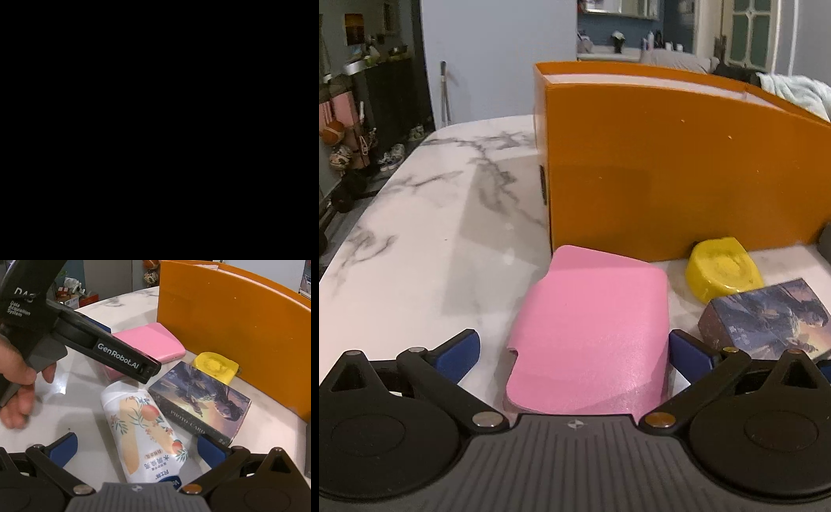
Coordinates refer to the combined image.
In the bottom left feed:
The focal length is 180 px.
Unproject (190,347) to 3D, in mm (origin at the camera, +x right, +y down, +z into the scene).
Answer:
(49, -53, 248)

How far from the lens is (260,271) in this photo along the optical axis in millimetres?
1300

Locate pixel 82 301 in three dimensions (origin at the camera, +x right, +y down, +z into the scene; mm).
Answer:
(-734, -883, 1675)

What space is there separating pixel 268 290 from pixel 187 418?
0.492 feet

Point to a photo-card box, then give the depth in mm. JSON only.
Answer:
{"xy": [201, 403], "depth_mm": 158}

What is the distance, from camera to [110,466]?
0.134m

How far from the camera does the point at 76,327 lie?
0.109 m

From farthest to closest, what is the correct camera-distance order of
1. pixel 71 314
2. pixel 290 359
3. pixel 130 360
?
pixel 290 359 → pixel 130 360 → pixel 71 314

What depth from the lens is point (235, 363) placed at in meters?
0.210

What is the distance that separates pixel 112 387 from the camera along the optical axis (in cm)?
15.6

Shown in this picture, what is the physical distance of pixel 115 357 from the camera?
130 mm

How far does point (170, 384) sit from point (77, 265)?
2170 millimetres

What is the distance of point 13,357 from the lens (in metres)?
0.099

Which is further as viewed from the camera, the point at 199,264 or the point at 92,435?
the point at 199,264

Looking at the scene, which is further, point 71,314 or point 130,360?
point 130,360

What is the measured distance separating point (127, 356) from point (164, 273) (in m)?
0.147

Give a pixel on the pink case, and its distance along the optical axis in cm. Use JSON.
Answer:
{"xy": [154, 341], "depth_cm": 22.9}

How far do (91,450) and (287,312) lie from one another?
225mm

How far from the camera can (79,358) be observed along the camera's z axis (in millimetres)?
230
